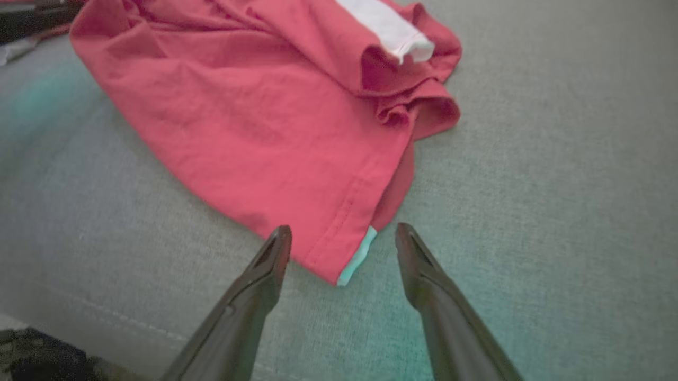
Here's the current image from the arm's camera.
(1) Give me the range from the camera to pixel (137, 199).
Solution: ~15.9 centimetres
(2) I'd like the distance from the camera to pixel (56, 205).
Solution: ~16.3 centimetres
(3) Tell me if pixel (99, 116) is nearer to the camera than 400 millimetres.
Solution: yes
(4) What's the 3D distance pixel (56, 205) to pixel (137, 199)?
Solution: ~6.0 centimetres
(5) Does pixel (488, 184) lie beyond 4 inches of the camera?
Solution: yes
